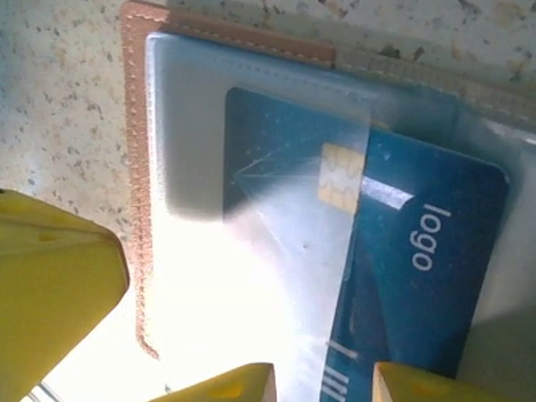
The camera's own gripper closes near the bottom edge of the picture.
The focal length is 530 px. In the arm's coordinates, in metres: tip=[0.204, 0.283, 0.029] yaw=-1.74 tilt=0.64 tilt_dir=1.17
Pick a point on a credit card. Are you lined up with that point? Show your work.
Credit card: at (421, 257)
Where the gripper would land if lowered vertically: (360, 355)
Error right in the picture ≈ 0.011 m
Error up in the picture ≈ 0.023 m
Picture right, in the arm's axes = (cos(yaw), sin(yaw)) = (cos(-1.74), sin(-1.74)) = (-0.168, -0.986)
Picture up, in the arm's axes = (-sin(yaw), cos(yaw)) = (0.986, -0.168)
Move = error right × picture right + error up × picture up = 0.011 × (-0.168, -0.986) + 0.023 × (0.986, -0.168) = (0.021, -0.015) m
Target = tip + move = (0.204, 0.283) + (0.021, -0.015) = (0.225, 0.268) m
Distance to move = √(0.021² + (-0.015)²) = 0.026 m
Lined up (within 0.02 m)? 0.026 ≥ 0.02, so no
